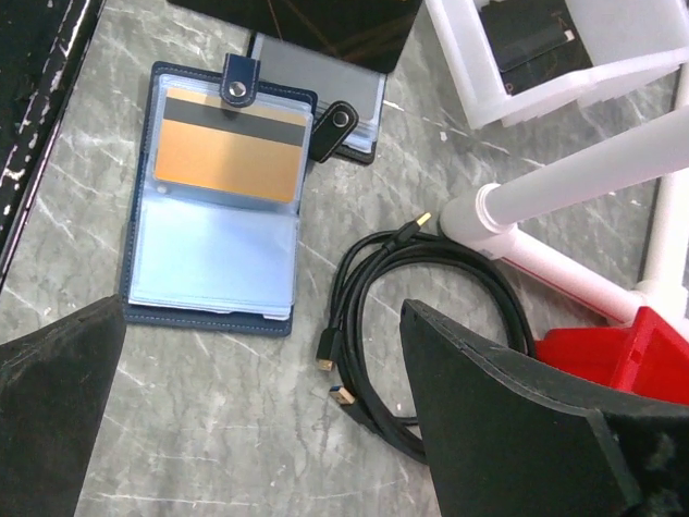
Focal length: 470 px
The white bin at (636,27) would fall on which page of a book spread, left or right, if the image is printed mirrored? Answer: Left
Sharing only one half of the picture, left or right, which half would mostly show the gold-orange credit card at (229,149)? Answer: Left
